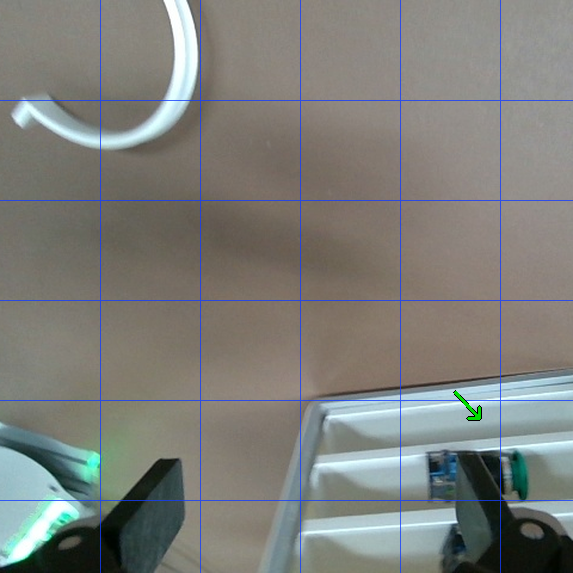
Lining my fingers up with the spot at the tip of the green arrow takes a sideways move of thirteen centimetres to the right.
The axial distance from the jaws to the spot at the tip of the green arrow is twenty-seven centimetres.
